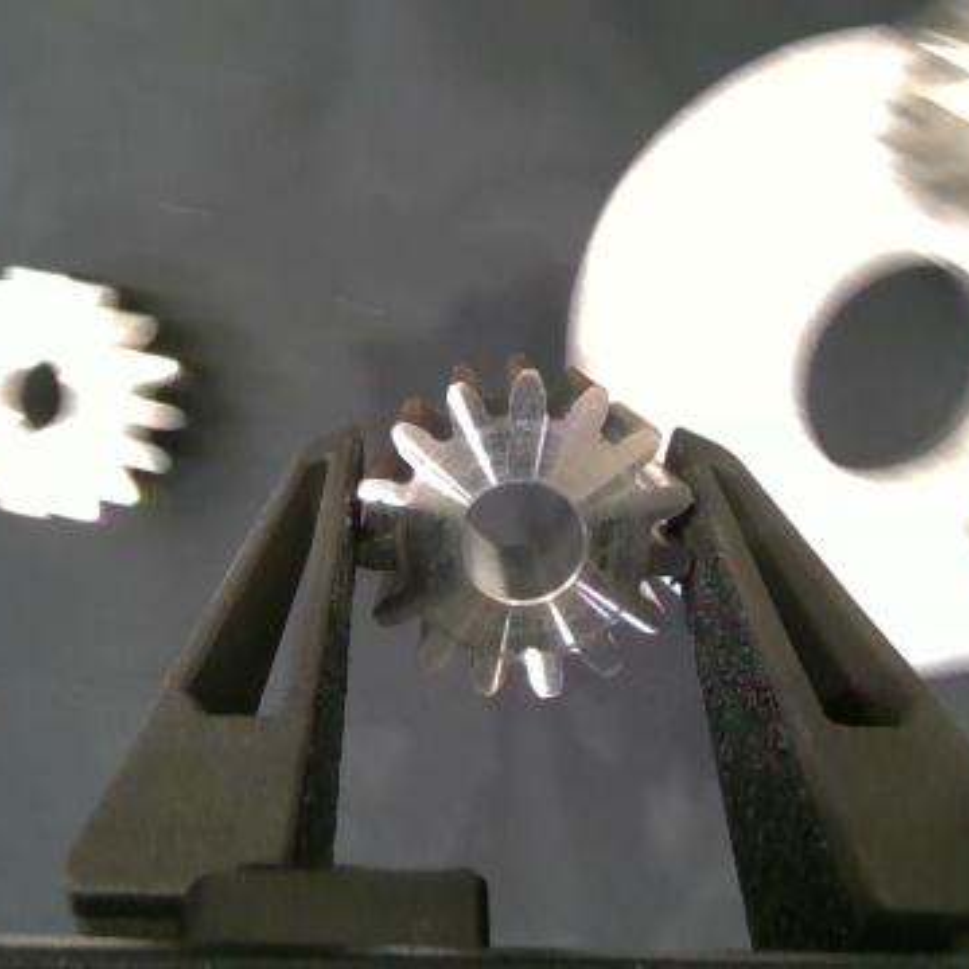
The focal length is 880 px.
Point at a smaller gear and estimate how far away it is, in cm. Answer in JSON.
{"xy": [41, 367], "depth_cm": 17.7}
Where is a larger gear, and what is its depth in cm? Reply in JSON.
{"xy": [477, 536], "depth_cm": 11.0}
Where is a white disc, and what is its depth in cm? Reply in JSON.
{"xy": [765, 216], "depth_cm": 18.7}
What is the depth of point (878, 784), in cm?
7.1
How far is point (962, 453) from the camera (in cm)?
19.9
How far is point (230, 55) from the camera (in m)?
0.188
